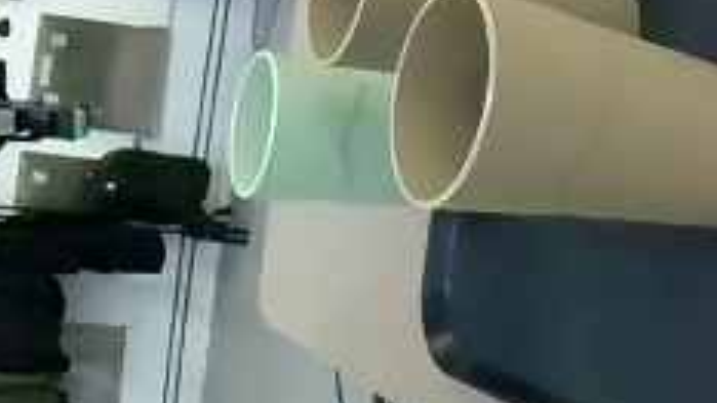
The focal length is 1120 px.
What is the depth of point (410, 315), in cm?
79.6
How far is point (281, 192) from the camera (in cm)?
62.8
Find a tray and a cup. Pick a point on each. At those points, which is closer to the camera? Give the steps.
Tray: at (635, 336), depth ~ 54.9 cm
Cup: at (533, 109), depth ~ 37.8 cm
Comparison: 37.8 < 54.9
Answer: cup
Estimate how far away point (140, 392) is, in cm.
438.0
